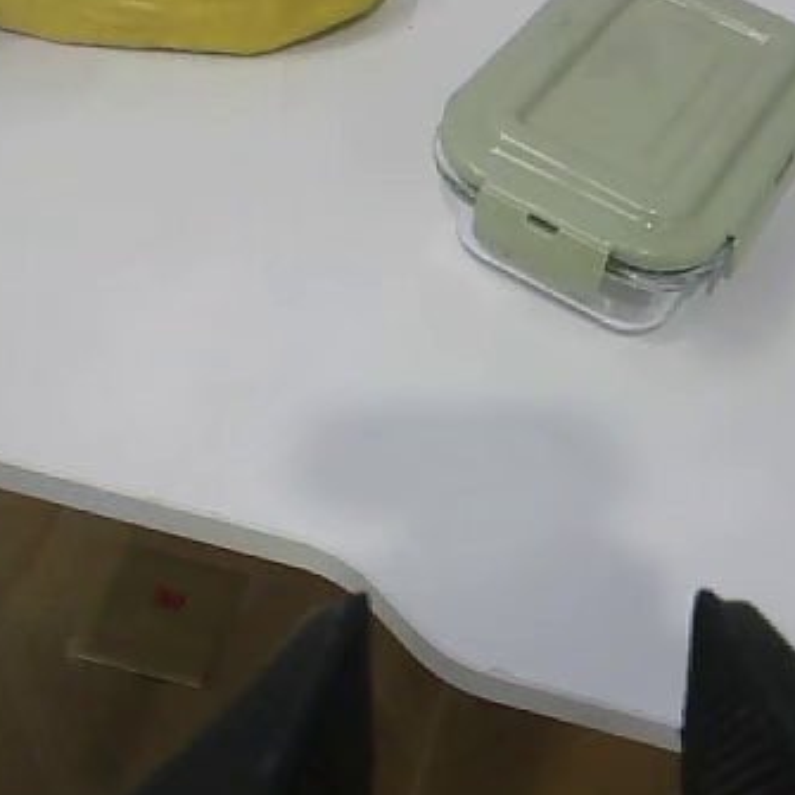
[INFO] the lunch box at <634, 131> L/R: right
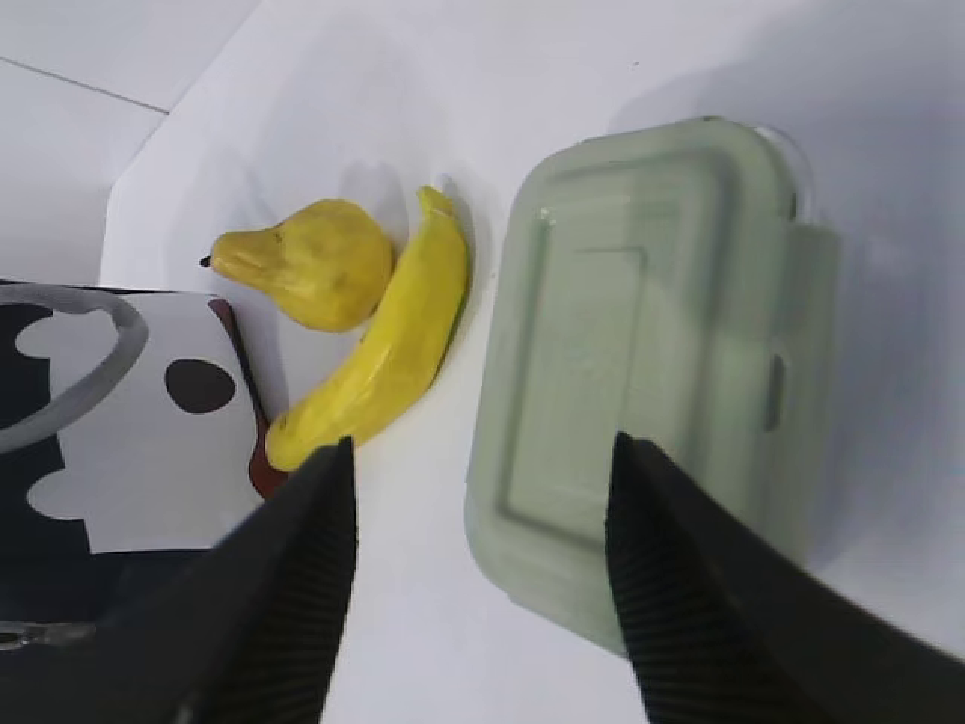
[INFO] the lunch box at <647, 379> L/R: right
